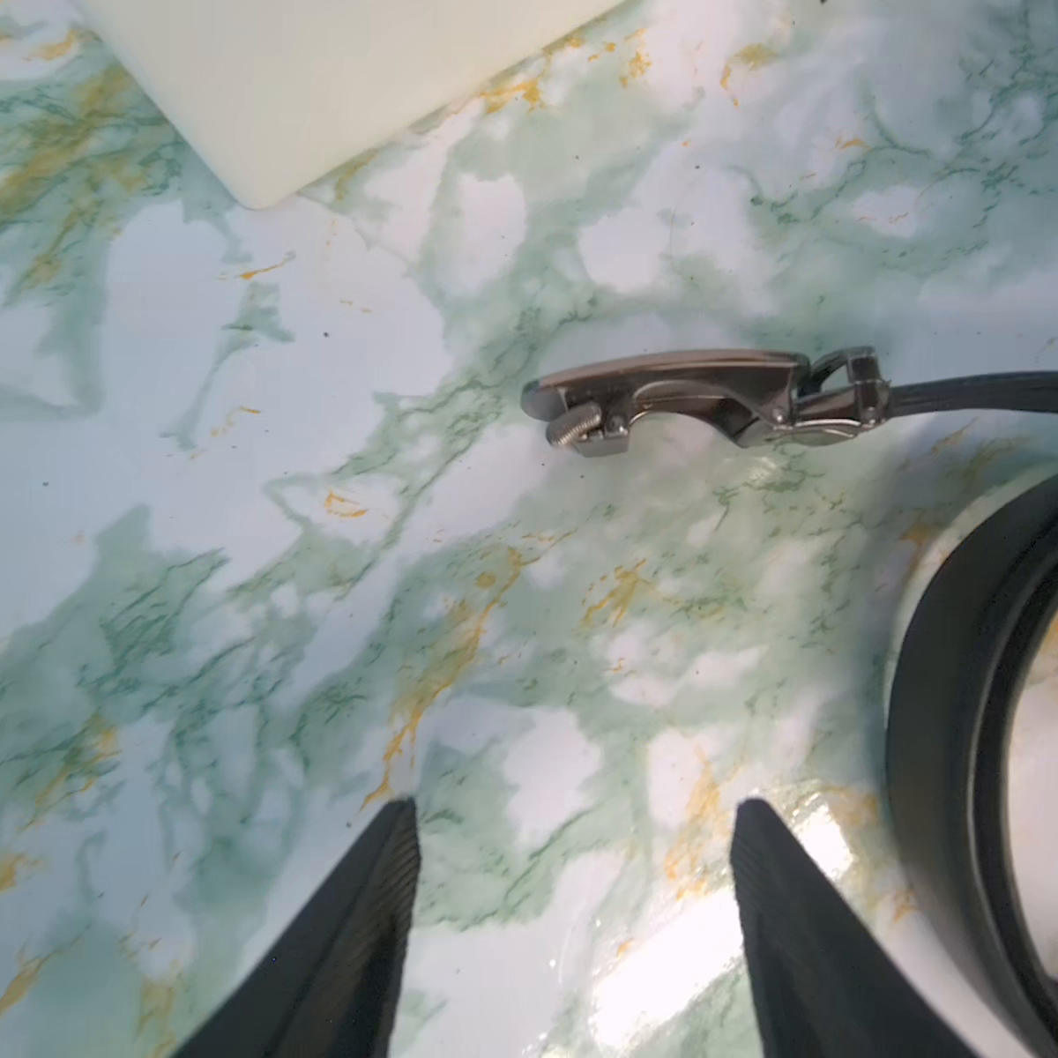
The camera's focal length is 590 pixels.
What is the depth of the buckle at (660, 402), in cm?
15.6
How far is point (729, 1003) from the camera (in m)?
0.155
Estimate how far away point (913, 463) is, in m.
0.177
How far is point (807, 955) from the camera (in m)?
0.065
